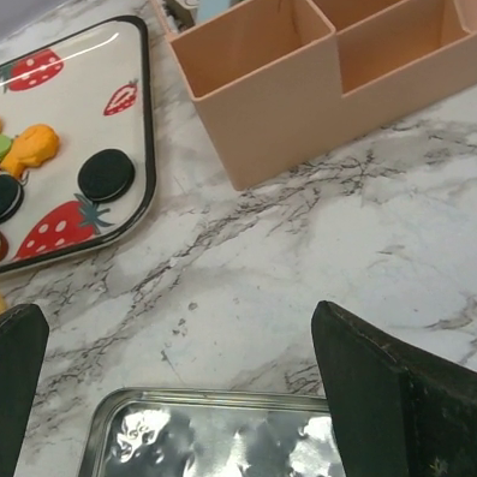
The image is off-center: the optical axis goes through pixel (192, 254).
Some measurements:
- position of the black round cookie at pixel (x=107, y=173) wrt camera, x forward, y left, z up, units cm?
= [36.2, 6.5, 6.2]
